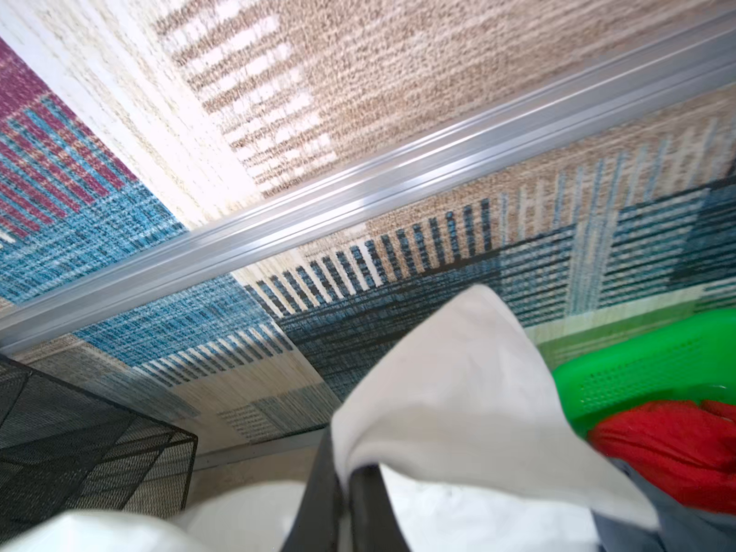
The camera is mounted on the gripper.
Prompt: What is the true 3D distance from point (201, 114) to point (134, 272)?
A: 0.149m B: 0.099m
Response: A

Prompt: From where this photo was taken, how far away is point (201, 114)?
A: 0.106m B: 0.335m C: 0.189m
Response: C

Prompt: the depth at point (192, 89)?
A: 0.091m B: 0.349m C: 0.681m D: 0.179m
Response: D

Prompt: Can you measure point (308, 106) to point (120, 330)?
A: 0.982m B: 0.461m C: 0.673m D: 0.316m
Response: D

Prompt: ok so point (120, 330) and point (308, 106), which one is further away from the camera in this shot
A: point (120, 330) B: point (308, 106)
Response: A

Prompt: Find the depth of point (134, 272).
A: 0.254m B: 0.138m
Response: A

Prompt: From where the camera is, is point (417, 267) the more distant one compared to point (55, 433)?
A: No B: Yes
Response: A

